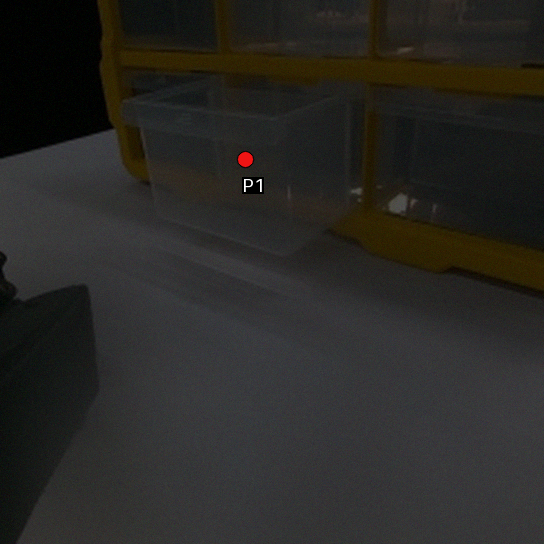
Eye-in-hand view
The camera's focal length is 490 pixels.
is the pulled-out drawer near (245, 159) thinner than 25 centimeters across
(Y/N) Y
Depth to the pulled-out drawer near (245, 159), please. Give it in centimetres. 26.1 centimeters
